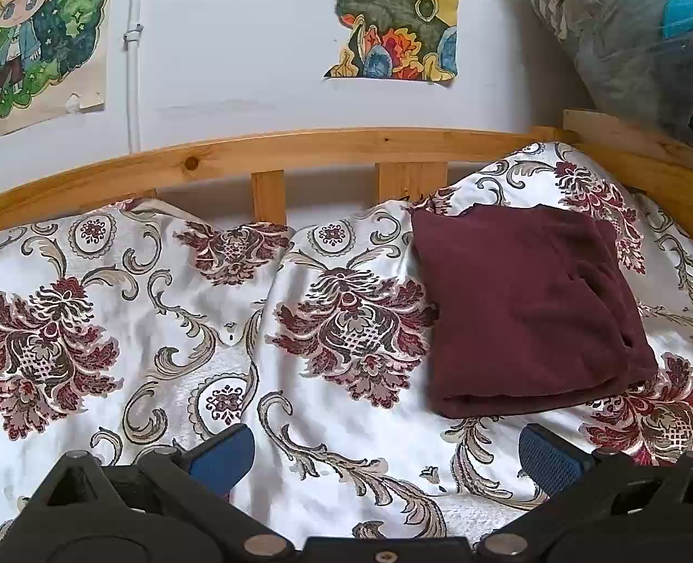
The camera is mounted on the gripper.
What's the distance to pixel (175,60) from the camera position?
52.0 cm

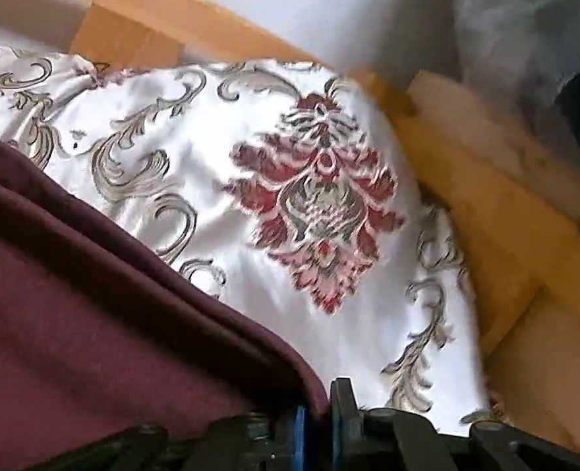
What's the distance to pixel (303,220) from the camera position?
35.0 cm

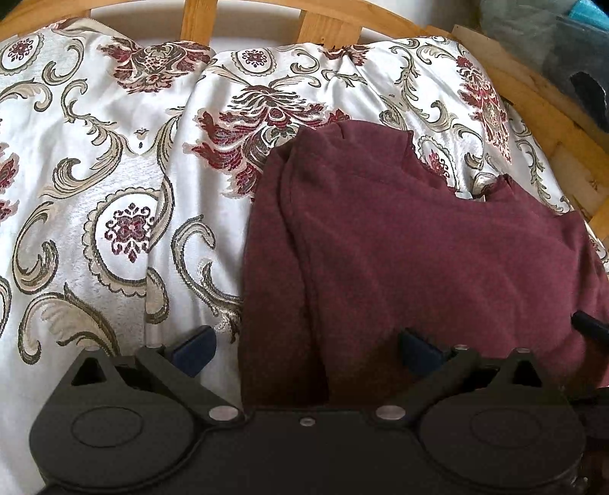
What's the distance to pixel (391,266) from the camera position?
17.7 cm

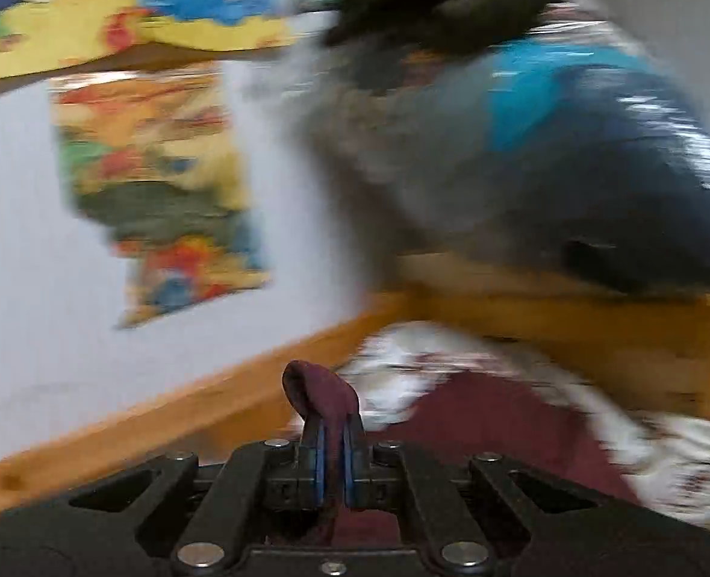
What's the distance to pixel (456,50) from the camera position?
48.0 cm

